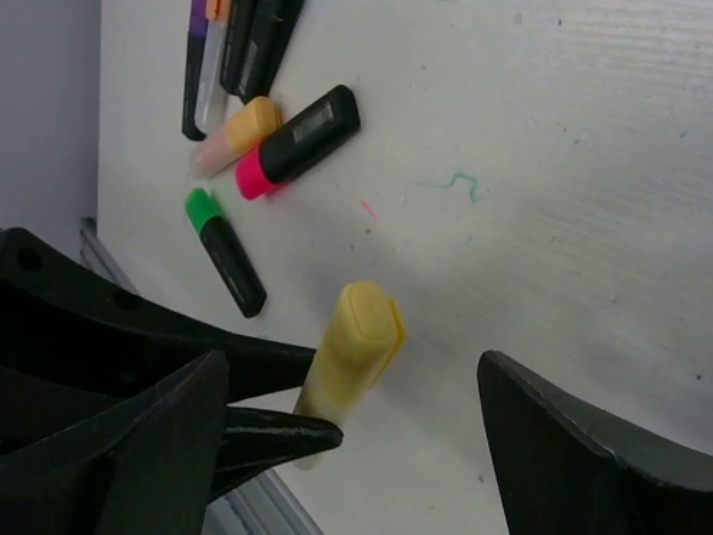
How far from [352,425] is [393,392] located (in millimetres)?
42

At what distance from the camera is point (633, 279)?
17.5cm

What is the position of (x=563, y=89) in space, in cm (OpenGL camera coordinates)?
(7.0, 6.0, -18.9)

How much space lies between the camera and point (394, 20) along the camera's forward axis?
0.25 meters

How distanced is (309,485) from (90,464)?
0.930 feet

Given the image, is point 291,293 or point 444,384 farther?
point 291,293

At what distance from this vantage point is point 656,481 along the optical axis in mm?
65

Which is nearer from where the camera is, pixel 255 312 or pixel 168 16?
pixel 255 312

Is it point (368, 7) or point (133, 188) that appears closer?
point (368, 7)

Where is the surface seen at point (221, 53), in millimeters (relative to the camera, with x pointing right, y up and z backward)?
(-87, 137, -360)

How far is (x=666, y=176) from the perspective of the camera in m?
0.17

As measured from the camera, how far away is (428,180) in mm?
241

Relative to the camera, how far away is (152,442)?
0.09 meters

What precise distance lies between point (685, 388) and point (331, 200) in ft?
0.61

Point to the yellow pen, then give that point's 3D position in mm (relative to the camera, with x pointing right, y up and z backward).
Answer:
(348, 352), at (-2, -24, -159)

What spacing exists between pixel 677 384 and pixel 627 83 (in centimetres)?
9.3

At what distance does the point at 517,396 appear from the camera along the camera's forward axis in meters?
0.11

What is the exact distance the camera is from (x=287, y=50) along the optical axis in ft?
1.04
